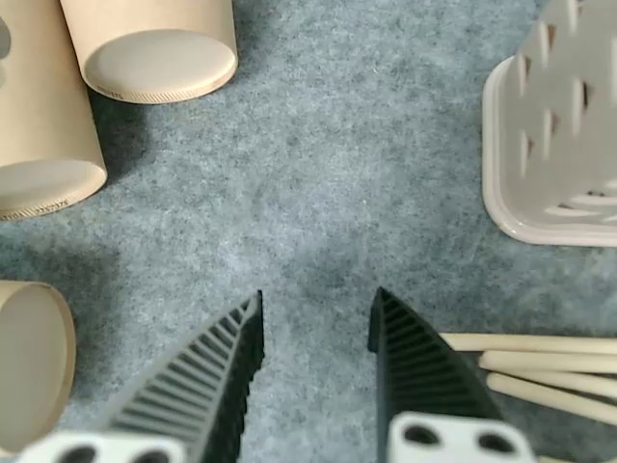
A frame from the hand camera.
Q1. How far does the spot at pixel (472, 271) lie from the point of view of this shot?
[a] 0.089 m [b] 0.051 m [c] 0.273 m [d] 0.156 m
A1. [d] 0.156 m

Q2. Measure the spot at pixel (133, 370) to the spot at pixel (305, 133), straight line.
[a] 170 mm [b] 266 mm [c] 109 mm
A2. [c] 109 mm

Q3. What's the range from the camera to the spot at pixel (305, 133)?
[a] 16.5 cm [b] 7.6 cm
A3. [a] 16.5 cm

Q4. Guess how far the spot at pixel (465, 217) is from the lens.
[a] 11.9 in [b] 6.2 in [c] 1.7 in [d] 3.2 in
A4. [b] 6.2 in

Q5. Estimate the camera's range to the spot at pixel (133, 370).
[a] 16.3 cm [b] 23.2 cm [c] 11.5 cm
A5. [a] 16.3 cm

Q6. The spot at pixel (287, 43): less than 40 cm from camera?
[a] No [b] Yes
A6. [b] Yes

